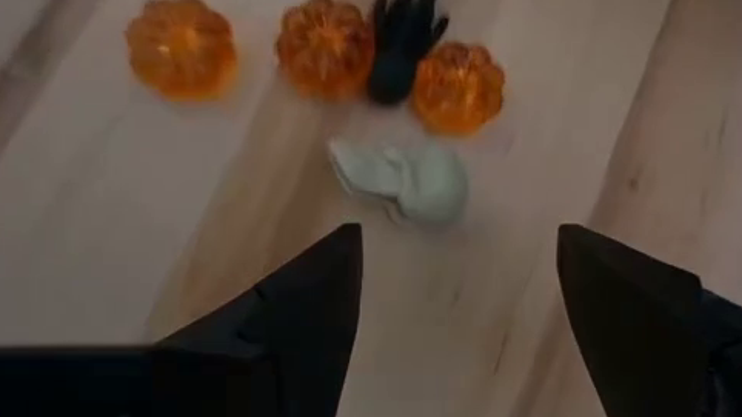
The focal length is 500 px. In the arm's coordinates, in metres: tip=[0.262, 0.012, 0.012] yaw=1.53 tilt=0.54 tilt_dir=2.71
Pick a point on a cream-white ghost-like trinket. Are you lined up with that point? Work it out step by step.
Cream-white ghost-like trinket: at (414, 177)
Spot straight below the gripper: (446, 249)
Error right in the picture: about -0.009 m
Error up in the picture: about 0.019 m
Picture right, in the arm's axes = (cos(yaw), sin(yaw)) = (cos(1.53), sin(1.53)) = (0.041, 0.999)
Picture up, in the arm's axes = (-sin(yaw), cos(yaw)) = (-0.999, 0.041)
Move = error right * picture right + error up * picture up = -0.009 * (0.041, 0.999) + 0.019 * (-0.999, 0.041) = (-0.019, -0.008) m
New position = tip + move = (0.262, 0.012) + (-0.019, -0.008) = (0.243, 0.004) m
Length of the move = sqrt((-0.019)^2 + (-0.008)^2) = 0.021 m
Lined up (within 0.02 m)? 0.021 >= 0.02, so no
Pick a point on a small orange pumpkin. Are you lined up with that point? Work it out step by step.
Small orange pumpkin: at (459, 83)
Spot straight below the gripper: (446, 249)
Error right in the picture: about 0.000 m
Error up in the picture: about 0.042 m
Picture right, in the arm's axes = (cos(yaw), sin(yaw)) = (cos(1.53), sin(1.53)) = (0.041, 0.999)
Picture up, in the arm's axes = (-sin(yaw), cos(yaw)) = (-0.999, 0.041)
Move = error right * picture right + error up * picture up = 0.000 * (0.041, 0.999) + 0.042 * (-0.999, 0.041) = (-0.042, 0.002) m
New position = tip + move = (0.262, 0.012) + (-0.042, 0.002) = (0.220, 0.014) m
Length of the move = sqrt((-0.042)^2 + 0.002^2) = 0.042 m
Lined up (within 0.02 m)? 0.042 >= 0.02, so no
